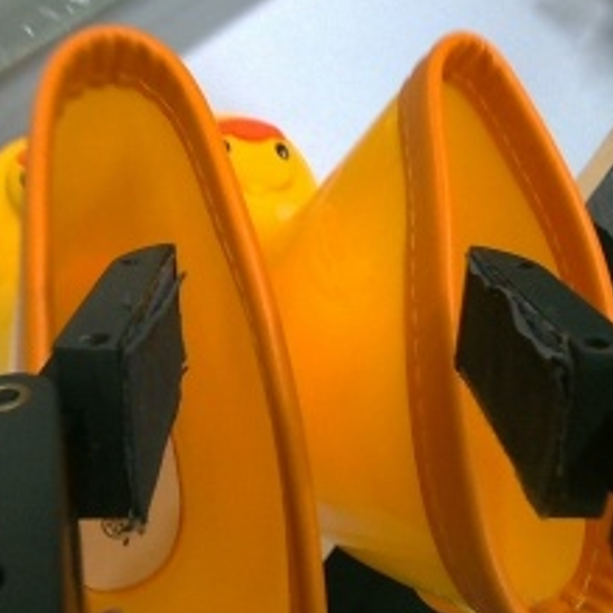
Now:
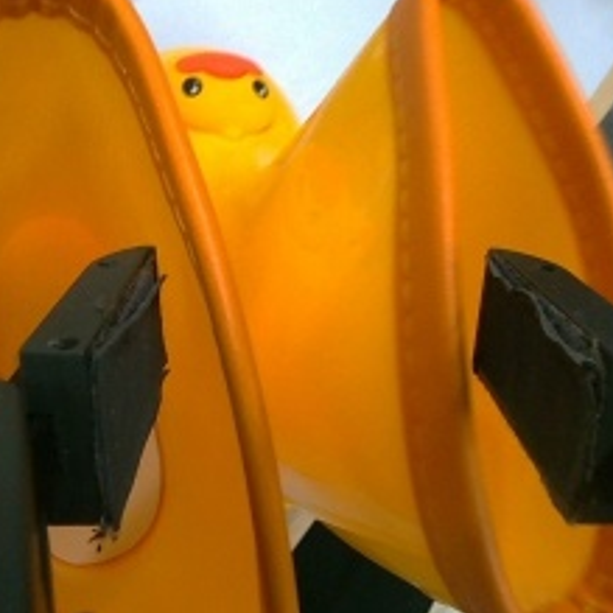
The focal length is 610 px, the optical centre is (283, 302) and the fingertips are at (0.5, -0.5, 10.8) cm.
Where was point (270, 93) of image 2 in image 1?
[290, 155]
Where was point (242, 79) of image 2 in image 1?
[265, 142]
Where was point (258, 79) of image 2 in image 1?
[280, 142]
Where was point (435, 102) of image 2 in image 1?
[439, 160]
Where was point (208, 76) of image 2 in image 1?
[235, 139]
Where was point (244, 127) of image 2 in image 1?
[267, 184]
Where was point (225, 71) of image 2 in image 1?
[251, 135]
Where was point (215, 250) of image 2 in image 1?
[259, 273]
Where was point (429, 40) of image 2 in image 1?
[434, 112]
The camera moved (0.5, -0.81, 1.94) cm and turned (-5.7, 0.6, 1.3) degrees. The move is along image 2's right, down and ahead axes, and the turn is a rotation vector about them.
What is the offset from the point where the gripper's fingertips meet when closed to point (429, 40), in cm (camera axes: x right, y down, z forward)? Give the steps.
Match in image 1: (434, 112)
Lens distortion: small
Corrected for the turn = (434, 112) rotated by (5.7, -0.6, -1.3) degrees = (428, 40)
Parallax in x = 428 - 429 = -1 px, too small to triangulate
Depth by eye: about 12.0 cm
Right of the camera = (x - centre x) * depth / focal length = (429 - 283) * 12.0 / 610 = 2.9 cm
Down from the camera = (y - centre y) * depth / focal length = (40 - 302) * 12.0 / 610 = -5.2 cm
Offset = (right, down, depth) - fingertips = (2.9, -5.2, 12.0) - (0.5, -0.5, 10.8) = (2.4, -4.7, 1.2) cm
Between the fingers? no
